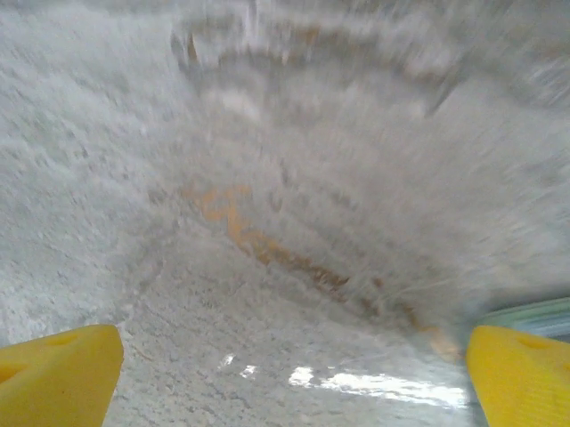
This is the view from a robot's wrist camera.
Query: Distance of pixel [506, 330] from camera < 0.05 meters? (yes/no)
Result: no
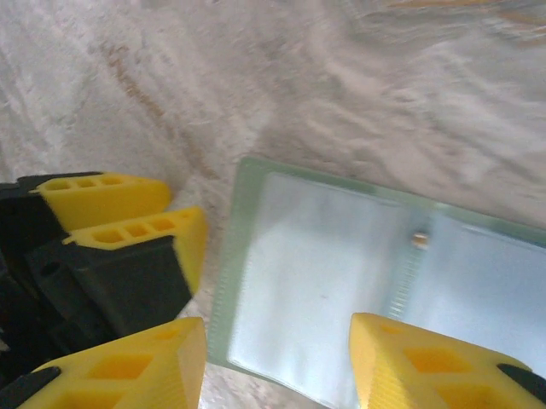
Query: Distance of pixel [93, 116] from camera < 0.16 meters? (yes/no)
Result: no
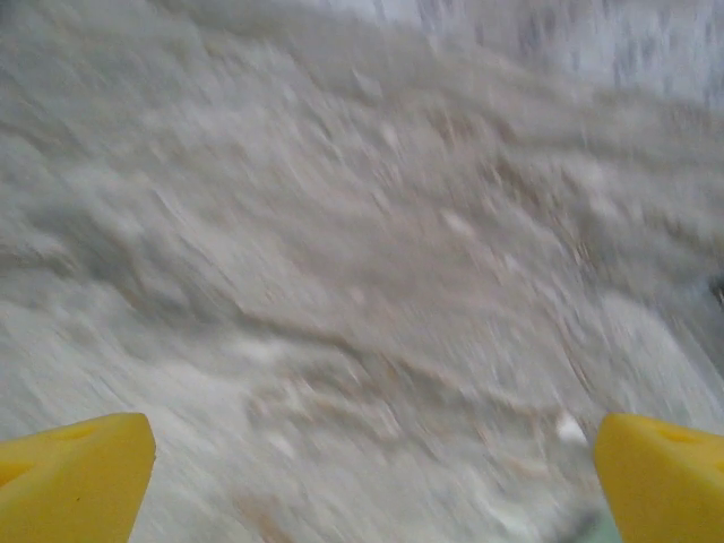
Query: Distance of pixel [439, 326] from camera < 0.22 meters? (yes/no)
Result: no
